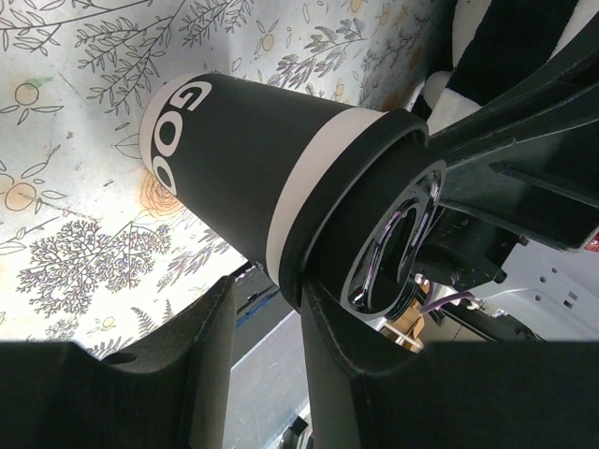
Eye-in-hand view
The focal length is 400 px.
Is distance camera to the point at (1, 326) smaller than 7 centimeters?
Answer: No
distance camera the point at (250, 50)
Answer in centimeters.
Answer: Depth: 22.1 centimeters.
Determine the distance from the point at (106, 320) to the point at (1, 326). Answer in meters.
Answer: Around 0.059 meters, point to point.
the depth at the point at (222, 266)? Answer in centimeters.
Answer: I'd estimate 30.2 centimeters.
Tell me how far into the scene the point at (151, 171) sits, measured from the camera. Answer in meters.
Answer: Looks like 0.201 meters.
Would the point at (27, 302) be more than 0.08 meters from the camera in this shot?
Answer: Yes
